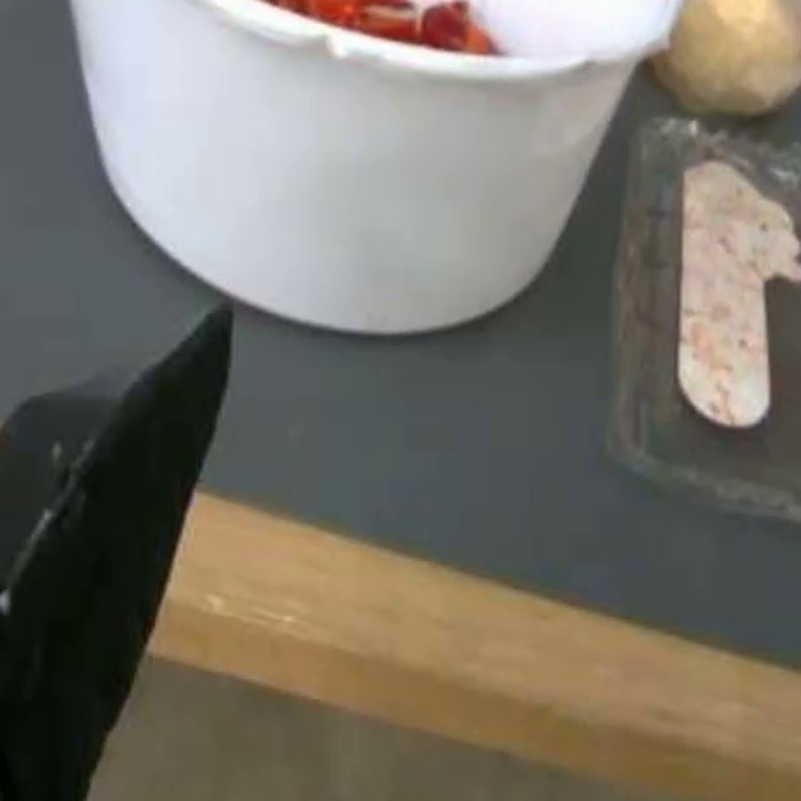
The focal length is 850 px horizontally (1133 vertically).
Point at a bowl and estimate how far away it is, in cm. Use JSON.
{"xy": [331, 104], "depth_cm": 22.8}
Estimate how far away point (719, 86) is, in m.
0.45
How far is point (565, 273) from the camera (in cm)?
34.3
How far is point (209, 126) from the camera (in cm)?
24.1
